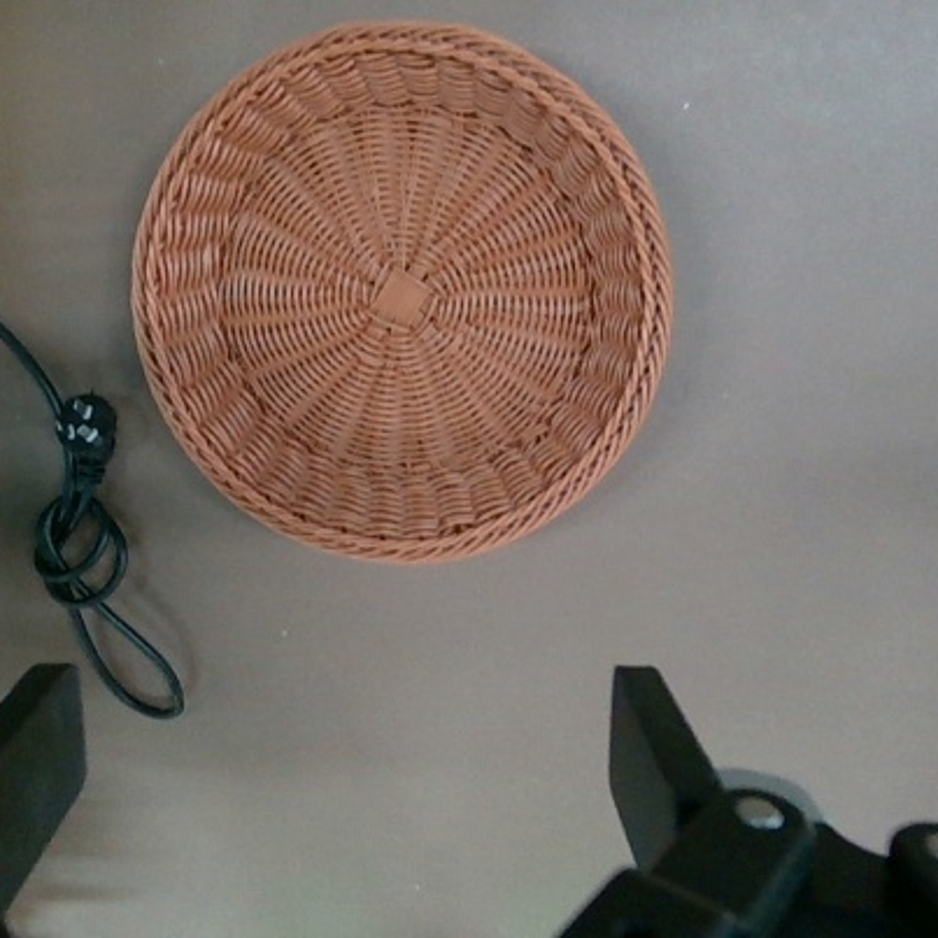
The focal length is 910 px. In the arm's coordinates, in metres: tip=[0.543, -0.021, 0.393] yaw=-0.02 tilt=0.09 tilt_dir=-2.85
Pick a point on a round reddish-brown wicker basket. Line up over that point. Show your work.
Round reddish-brown wicker basket: at (406, 280)
Spot straight below the gripper: (449, 357)
Error right in the picture ≈ -0.024 m
Error up in the picture ≈ 0.046 m
Picture right, in the arm's axes = (cos(yaw), sin(yaw)) = (cos(-0.02), sin(-0.02)) = (1.000, -0.020)
Picture up, in the arm's axes = (-sin(yaw), cos(yaw)) = (0.020, 1.000)
Move = error right × picture right + error up × picture up = -0.024 × (1.000, -0.020) + 0.046 × (0.020, 1.000) = (-0.023, 0.046) m
Target = tip + move = (0.543, -0.021) + (-0.023, 0.046) = (0.520, 0.025) m
Distance to move = √((-0.023)² + 0.046²) = 0.051 m
Lined up to begin with (within 0.02 m)? 0.051 ≥ 0.02, so no
